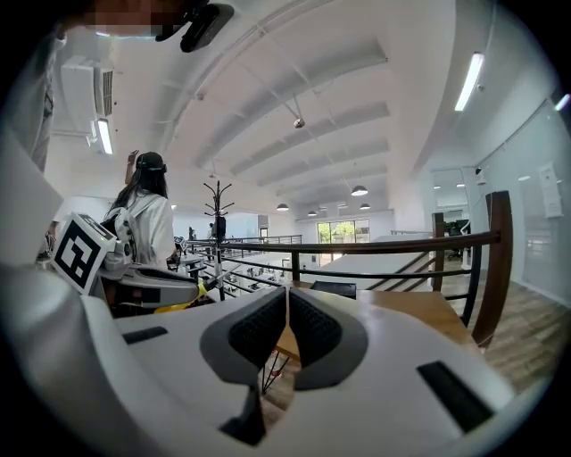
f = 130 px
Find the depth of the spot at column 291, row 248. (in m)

around 1.22 metres

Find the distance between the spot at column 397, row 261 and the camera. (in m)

around 1.90 metres

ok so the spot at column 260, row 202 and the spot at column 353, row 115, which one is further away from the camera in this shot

the spot at column 260, row 202

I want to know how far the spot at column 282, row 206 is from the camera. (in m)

around 6.00 metres

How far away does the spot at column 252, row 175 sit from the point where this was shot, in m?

around 5.75 metres

